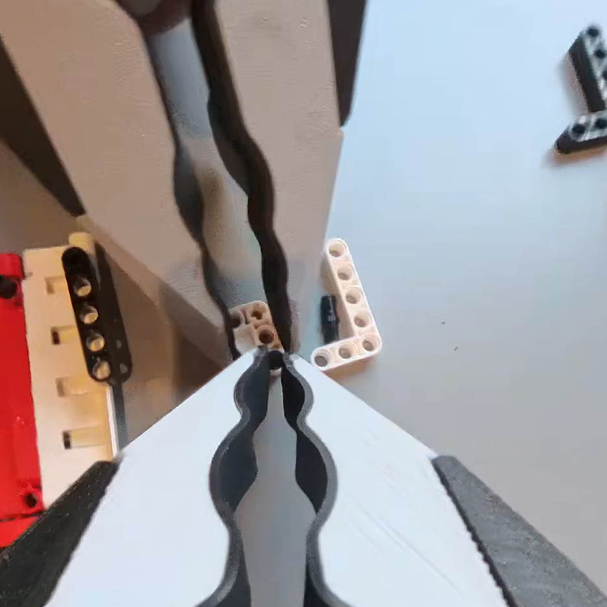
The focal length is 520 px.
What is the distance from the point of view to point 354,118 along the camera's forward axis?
198 mm

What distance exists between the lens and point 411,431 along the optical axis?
0.543 ft

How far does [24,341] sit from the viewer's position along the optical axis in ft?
0.51

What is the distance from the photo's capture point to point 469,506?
0.08 meters

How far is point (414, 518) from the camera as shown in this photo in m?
0.08

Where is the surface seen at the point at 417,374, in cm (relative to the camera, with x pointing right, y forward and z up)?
(3.7, 17.2, -2.5)

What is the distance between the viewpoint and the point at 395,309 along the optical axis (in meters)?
0.18

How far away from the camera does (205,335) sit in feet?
0.48

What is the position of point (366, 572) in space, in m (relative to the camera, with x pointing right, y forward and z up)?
(0.009, 0.068, -0.039)

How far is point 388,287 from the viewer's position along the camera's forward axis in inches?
7.10

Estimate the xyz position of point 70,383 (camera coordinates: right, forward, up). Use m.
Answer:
(-0.071, 0.154, -0.026)

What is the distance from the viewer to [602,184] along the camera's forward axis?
7.85 inches
